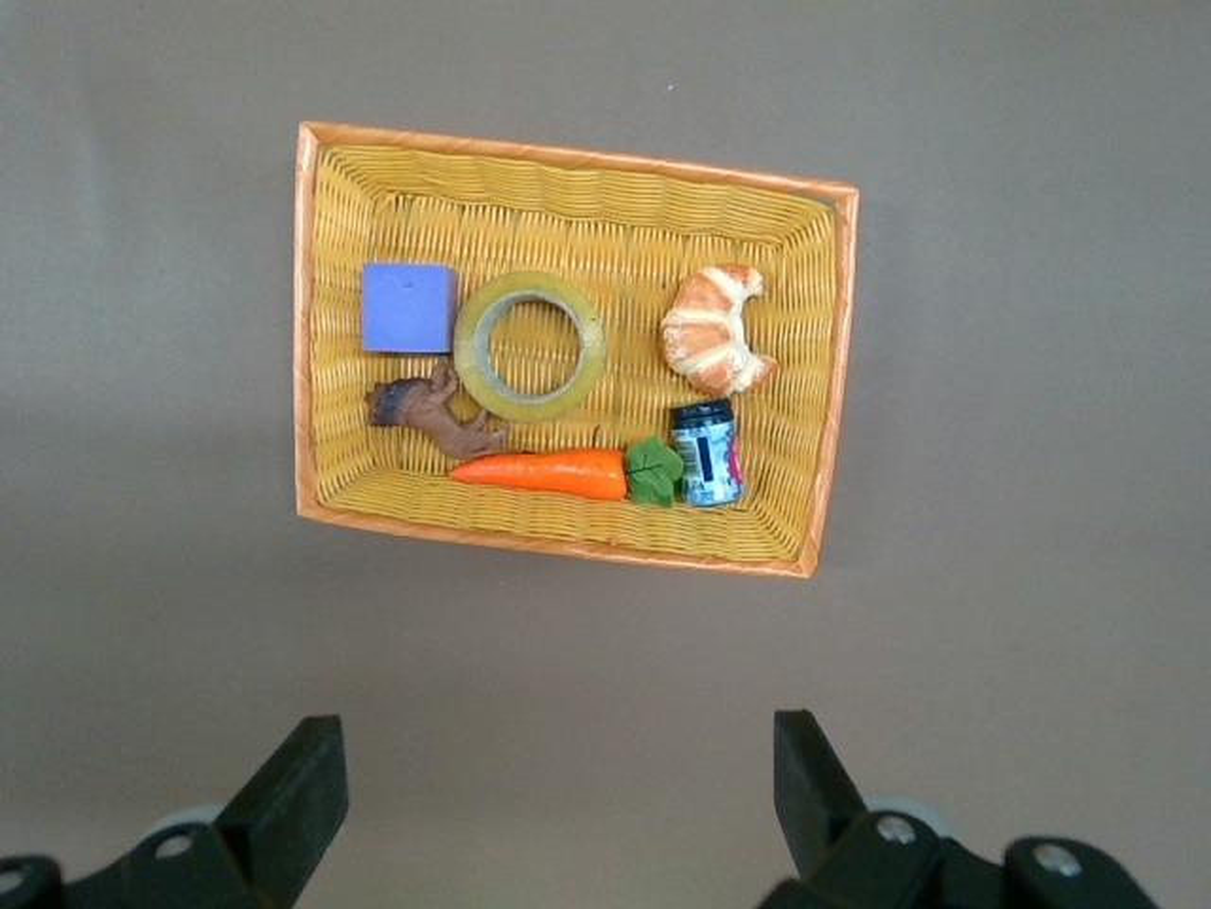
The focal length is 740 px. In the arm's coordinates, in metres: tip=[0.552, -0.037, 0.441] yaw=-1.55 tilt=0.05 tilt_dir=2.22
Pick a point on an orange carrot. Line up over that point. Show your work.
Orange carrot: pixel (578, 472)
Spot straight below the gripper: (611, 459)
Offset right in the image ≈ -0.026 m
Offset up in the image ≈ -0.010 m
Image right, in the arm's axes = (cos(yaw), sin(yaw)) = (cos(-1.55), sin(-1.55)) = (0.021, -1.000)
Image up, in the arm's axes = (-sin(yaw), cos(yaw)) = (1.000, 0.021)
Move = offset right * image right + offset up * image up = -0.026 * (0.021, -1.000) + (-0.010) * (1.000, 0.021) = (-0.011, 0.026) m
Goal = tip + move = (0.552, -0.037) + (-0.011, 0.026) = (0.541, -0.011) m
Length of the move = sqrt((-0.011)^2 + 0.026^2) = 0.028 m
Lined up already (within 0.02 m)? 0.028 >= 0.02, so no
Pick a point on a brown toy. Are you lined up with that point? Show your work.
Brown toy: pixel (405, 402)
Spot straight below the gripper: (611, 459)
Offset right in the image ≈ -0.157 m
Offset up in the image ≈ 0.045 m
Image right, in the arm's axes = (cos(yaw), sin(yaw)) = (cos(-1.55), sin(-1.55)) = (0.021, -1.000)
Image up, in the arm's axes = (-sin(yaw), cos(yaw)) = (1.000, 0.021)
Move = offset right * image right + offset up * image up = -0.157 * (0.021, -1.000) + 0.045 * (1.000, 0.021) = (0.042, 0.158) m
Goal = tip + move = (0.552, -0.037) + (0.042, 0.158) = (0.594, 0.121) m
Length of the move = sqrt(0.042^2 + 0.158^2) = 0.163 m
Lined up (within 0.02 m)? 0.163 >= 0.02, so no
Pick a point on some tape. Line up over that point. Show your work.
Tape: pixel (506, 292)
Spot straight below the gripper: (611, 459)
Offset right in the image ≈ -0.075 m
Offset up in the image ≈ 0.126 m
Image right, in the arm's axes = (cos(yaw), sin(yaw)) = (cos(-1.55), sin(-1.55)) = (0.021, -1.000)
Image up, in the arm's axes = (-sin(yaw), cos(yaw)) = (1.000, 0.021)
Move = offset right * image right + offset up * image up = -0.075 * (0.021, -1.000) + 0.126 * (1.000, 0.021) = (0.124, 0.078) m
Goal = tip + move = (0.552, -0.037) + (0.124, 0.078) = (0.676, 0.041) m
Length of the move = sqrt(0.124^2 + 0.078^2) = 0.146 m
Lined up already (within 0.02 m)? 0.146 >= 0.02, so no
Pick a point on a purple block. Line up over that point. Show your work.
Purple block: pixel (409, 302)
Spot straight below the gripper: (611, 459)
Offset right in the image ≈ -0.141 m
Offset up in the image ≈ 0.119 m
Image right, in the arm's axes = (cos(yaw), sin(yaw)) = (cos(-1.55), sin(-1.55)) = (0.021, -1.000)
Image up, in the arm's axes = (-sin(yaw), cos(yaw)) = (1.000, 0.021)
Move = offset right * image right + offset up * image up = -0.141 * (0.021, -1.000) + 0.119 * (1.000, 0.021) = (0.116, 0.143) m
Goal = tip + move = (0.552, -0.037) + (0.116, 0.143) = (0.668, 0.106) m
Length of the move = sqrt(0.116^2 + 0.143^2) = 0.184 m
Lined up already (within 0.02 m)? 0.184 >= 0.02, so no
